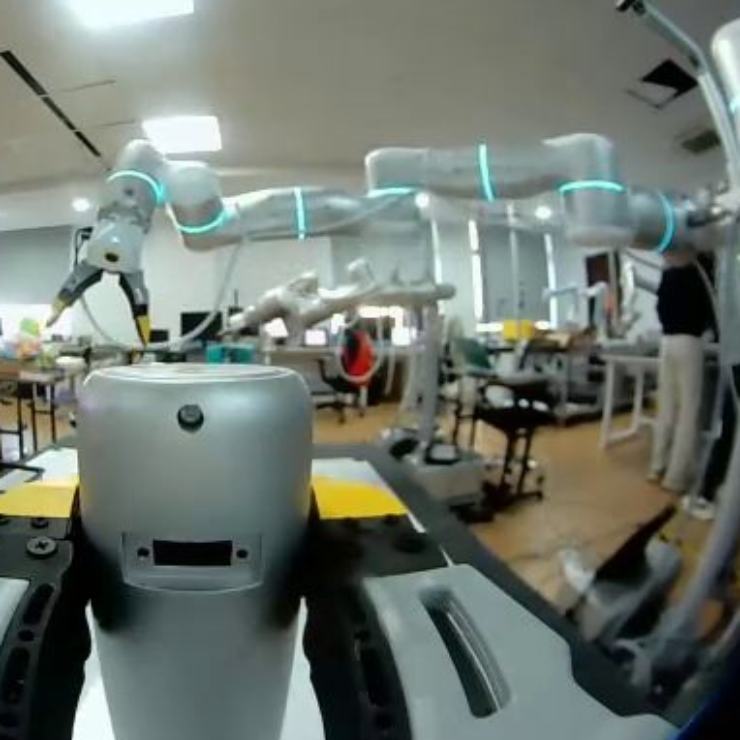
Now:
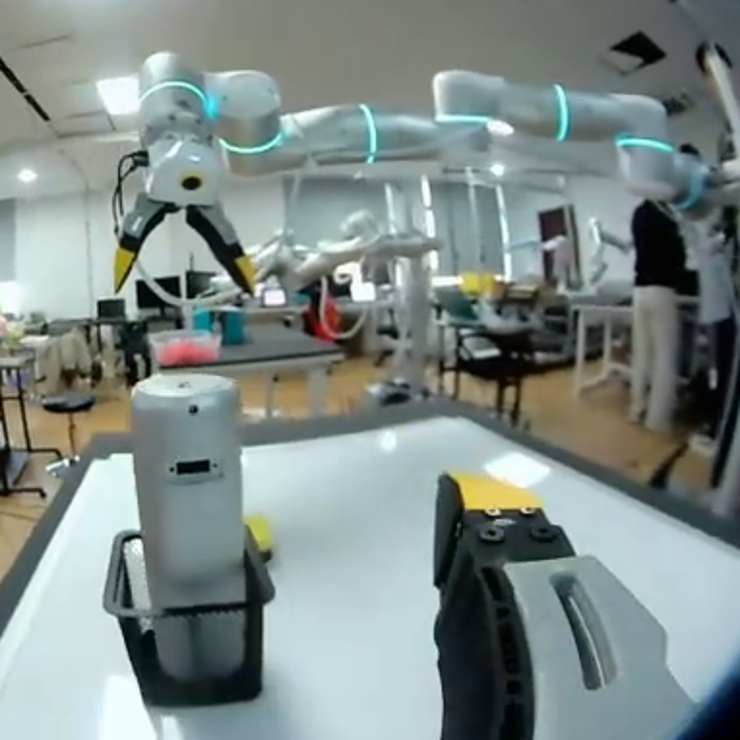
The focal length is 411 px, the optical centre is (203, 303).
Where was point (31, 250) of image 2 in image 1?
hidden
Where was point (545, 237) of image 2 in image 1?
[590, 283]
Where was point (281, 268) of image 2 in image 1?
[284, 311]
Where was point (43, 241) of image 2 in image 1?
hidden
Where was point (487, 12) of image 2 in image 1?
[511, 51]
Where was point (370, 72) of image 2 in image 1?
[404, 116]
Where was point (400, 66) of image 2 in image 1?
[432, 110]
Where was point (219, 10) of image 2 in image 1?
[249, 59]
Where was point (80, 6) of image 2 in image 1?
[118, 55]
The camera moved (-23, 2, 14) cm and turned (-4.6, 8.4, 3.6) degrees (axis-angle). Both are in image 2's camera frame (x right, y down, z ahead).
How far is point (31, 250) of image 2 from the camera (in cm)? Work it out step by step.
In image 1: hidden, so can't triangulate
Estimated depth ≈ 487.6 cm
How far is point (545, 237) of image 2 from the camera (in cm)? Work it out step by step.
In image 1: (590, 283)
Lens distortion: too large to triangulate
Estimated depth ≈ 418.9 cm
